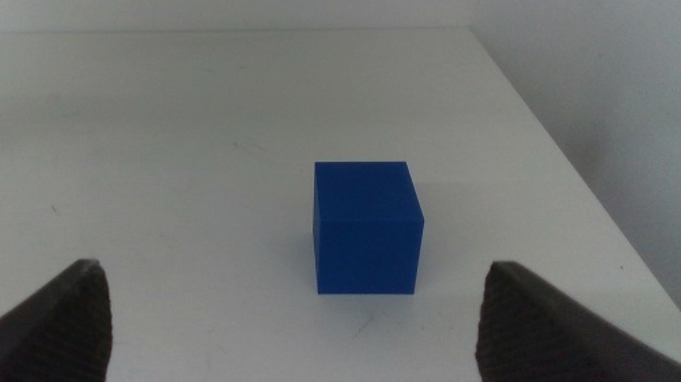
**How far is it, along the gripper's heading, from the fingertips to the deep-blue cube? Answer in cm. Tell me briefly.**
Something like 16.3cm.

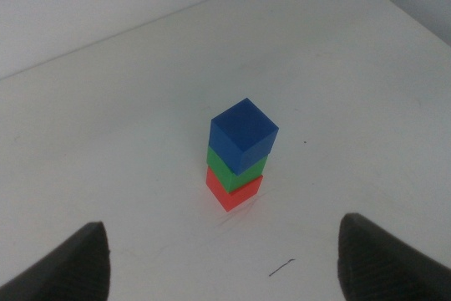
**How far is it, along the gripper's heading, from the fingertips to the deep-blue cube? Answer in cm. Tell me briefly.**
Something like 25.6cm.

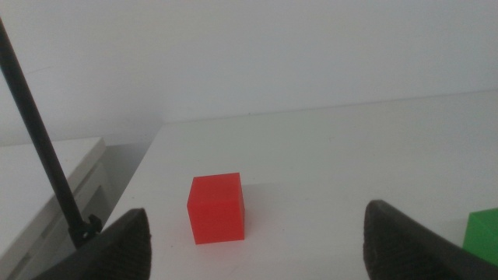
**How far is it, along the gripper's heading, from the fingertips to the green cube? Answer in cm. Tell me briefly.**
Something like 13.0cm.

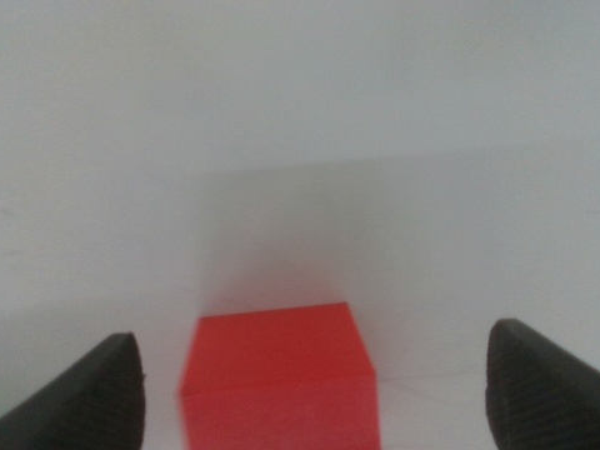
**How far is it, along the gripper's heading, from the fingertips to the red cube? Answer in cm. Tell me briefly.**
Something like 1.8cm.

